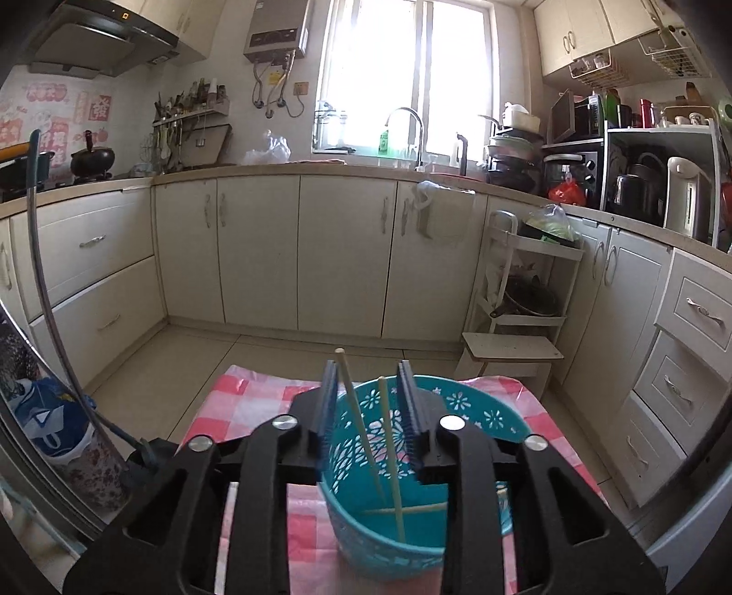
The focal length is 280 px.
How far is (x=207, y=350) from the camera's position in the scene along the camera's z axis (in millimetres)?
1129

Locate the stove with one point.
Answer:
(81, 180)

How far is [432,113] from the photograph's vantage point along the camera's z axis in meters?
1.415

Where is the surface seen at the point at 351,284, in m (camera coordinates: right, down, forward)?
(-0.051, -0.053, 1.161)

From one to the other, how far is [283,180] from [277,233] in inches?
8.45

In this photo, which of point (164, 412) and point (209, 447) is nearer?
point (209, 447)

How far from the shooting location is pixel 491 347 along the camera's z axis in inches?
34.21

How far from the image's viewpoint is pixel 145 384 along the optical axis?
84.5 cm

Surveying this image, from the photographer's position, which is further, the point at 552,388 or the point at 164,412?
the point at 552,388

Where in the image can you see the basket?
(366, 435)

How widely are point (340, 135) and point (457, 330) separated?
4.130 ft

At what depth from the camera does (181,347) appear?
3.660 feet

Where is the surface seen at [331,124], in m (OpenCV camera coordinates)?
(-0.189, -1.021, 1.433)

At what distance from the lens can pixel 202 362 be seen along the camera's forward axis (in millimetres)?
1050

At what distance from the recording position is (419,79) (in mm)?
1323

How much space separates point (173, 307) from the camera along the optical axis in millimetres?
1220

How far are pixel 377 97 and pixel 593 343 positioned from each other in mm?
1673

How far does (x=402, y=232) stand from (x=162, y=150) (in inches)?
59.96

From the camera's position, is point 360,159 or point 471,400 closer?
point 471,400
